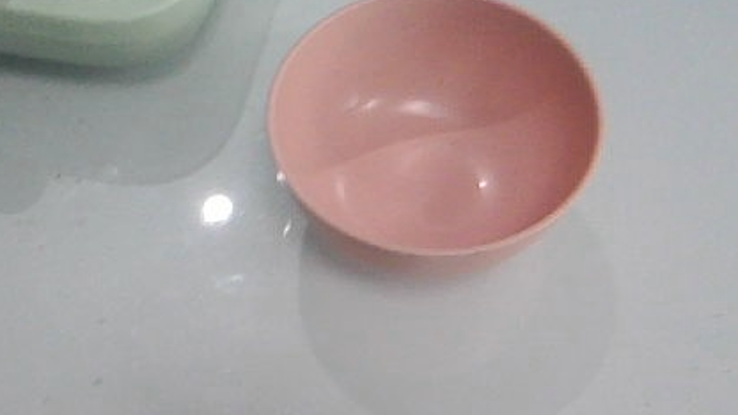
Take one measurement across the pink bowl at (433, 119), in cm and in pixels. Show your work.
True span ≈ 13.5 cm
Edges: (268, 122), (600, 122)
Span in the image = 600 − 268 = 332 px
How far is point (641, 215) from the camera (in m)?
0.398
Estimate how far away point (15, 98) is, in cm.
43.3
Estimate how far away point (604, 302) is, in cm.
37.8
